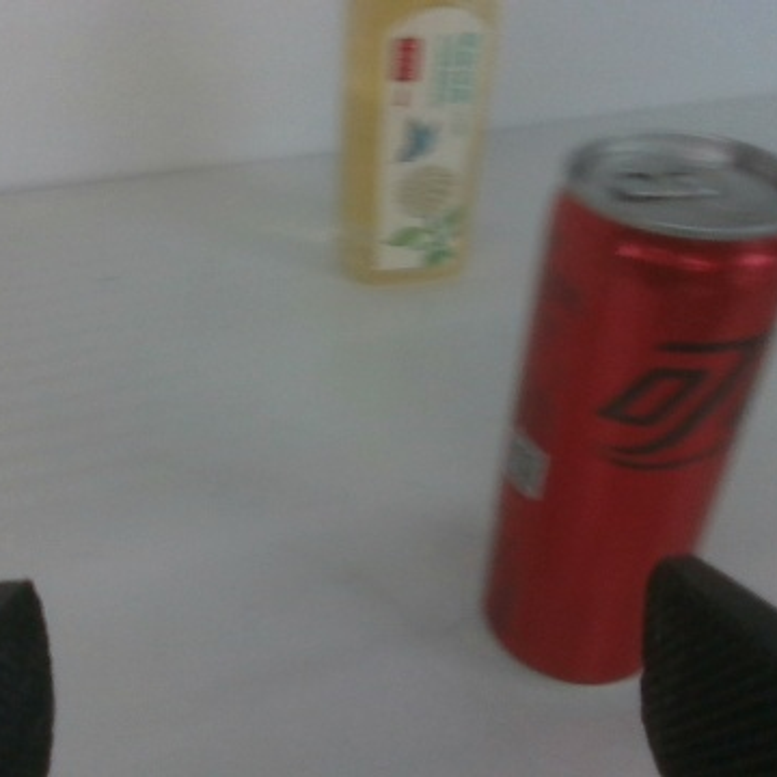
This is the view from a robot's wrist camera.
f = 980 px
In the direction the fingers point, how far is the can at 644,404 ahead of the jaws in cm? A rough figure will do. 11
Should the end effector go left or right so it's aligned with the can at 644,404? right
